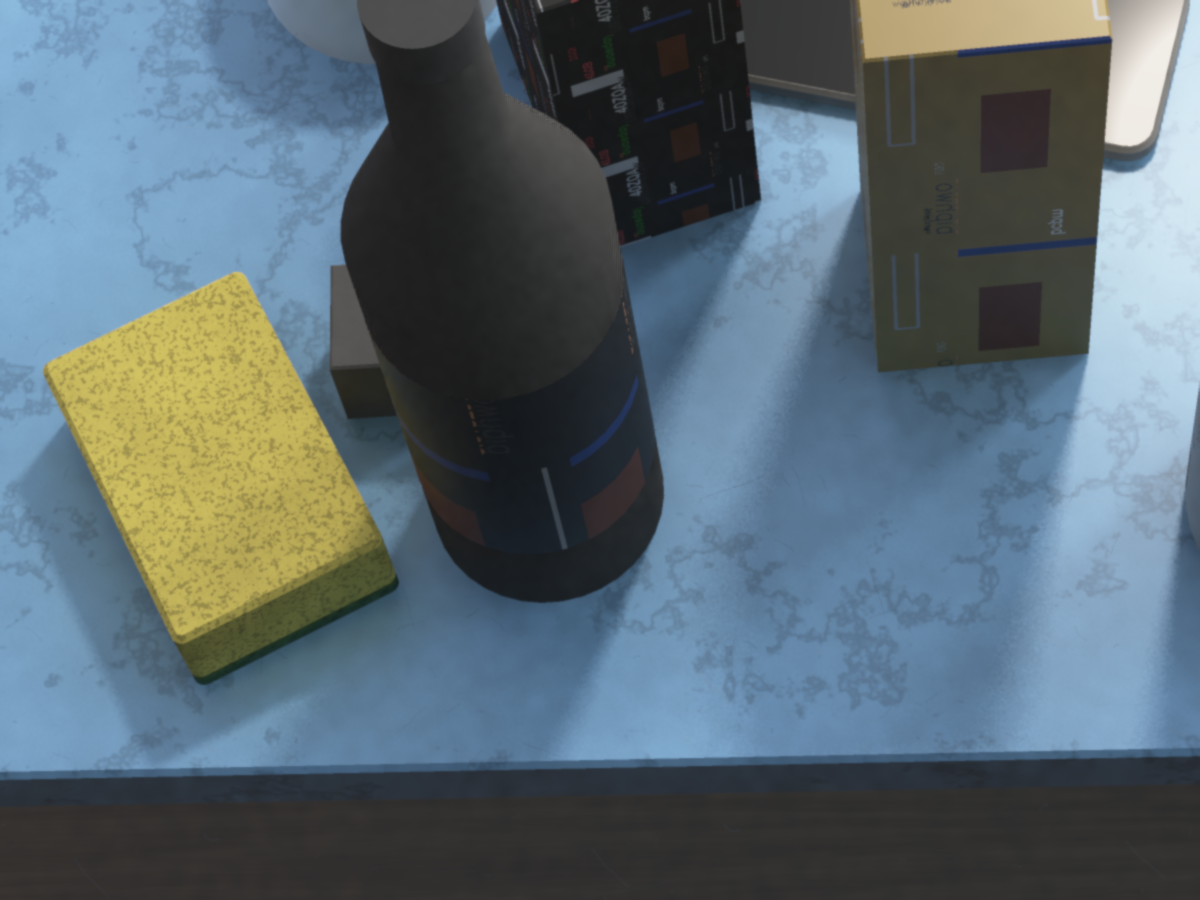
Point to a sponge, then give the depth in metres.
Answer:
(221, 478), 1.095 metres

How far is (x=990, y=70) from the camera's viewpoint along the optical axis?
37.94 inches

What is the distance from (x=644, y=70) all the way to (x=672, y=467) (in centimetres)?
13.6

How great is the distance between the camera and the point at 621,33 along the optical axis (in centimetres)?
104.5

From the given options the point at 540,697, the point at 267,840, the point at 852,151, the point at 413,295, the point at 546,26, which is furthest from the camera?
the point at 267,840

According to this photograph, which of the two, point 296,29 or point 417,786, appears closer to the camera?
point 417,786

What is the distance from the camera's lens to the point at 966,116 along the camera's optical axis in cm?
98.6

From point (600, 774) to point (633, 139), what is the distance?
0.20 meters

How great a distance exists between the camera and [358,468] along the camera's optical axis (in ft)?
3.73

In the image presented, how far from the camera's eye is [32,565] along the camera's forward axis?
113.2cm

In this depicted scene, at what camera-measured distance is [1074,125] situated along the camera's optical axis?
3.259 ft

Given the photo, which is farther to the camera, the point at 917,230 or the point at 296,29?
the point at 296,29

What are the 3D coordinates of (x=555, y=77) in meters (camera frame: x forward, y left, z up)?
(1.055, 0.014, 0.114)

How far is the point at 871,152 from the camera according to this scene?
1001 millimetres

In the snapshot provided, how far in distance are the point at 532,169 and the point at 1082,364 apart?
277mm

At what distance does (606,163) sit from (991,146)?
0.508ft

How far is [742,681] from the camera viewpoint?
1.09 meters

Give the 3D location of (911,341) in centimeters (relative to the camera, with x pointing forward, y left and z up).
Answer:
(111.3, -10.0, 3.5)
